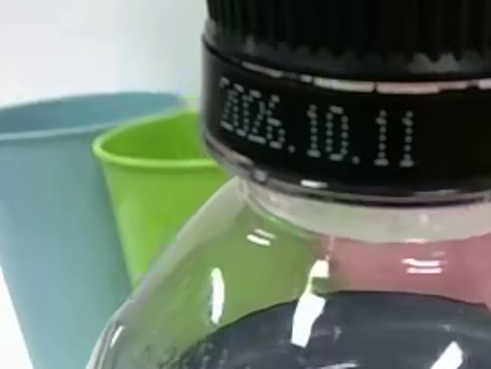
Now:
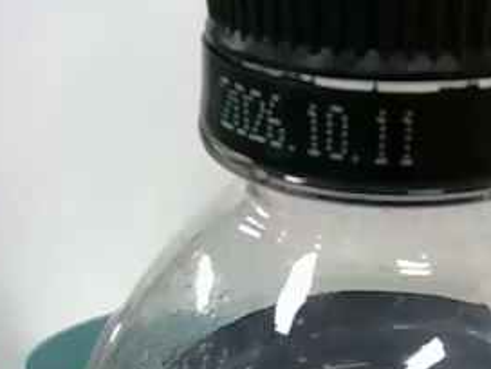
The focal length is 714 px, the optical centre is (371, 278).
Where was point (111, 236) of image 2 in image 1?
[31, 40]
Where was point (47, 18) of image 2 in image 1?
out of view
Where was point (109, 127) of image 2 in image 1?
out of view
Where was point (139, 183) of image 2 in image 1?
out of view
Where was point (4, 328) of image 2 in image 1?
out of view
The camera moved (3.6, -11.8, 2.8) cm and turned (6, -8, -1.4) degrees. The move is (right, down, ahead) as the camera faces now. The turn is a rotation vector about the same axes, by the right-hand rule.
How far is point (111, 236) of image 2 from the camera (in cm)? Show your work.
Match in image 1: (31, 40)
Lens distortion: too large to triangulate
Depth by eye ≈ 70.5 cm
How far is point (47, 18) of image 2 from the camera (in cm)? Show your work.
Match in image 1: out of view, so can't triangulate
Depth by eye ≈ 66.2 cm
